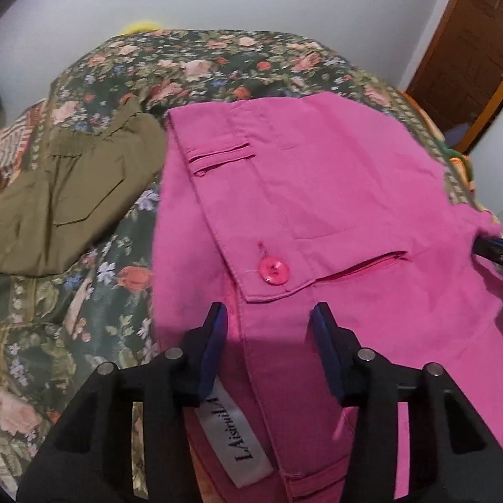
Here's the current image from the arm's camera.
**For this photo, is the pink button or the white label closer to the camera?**
white label

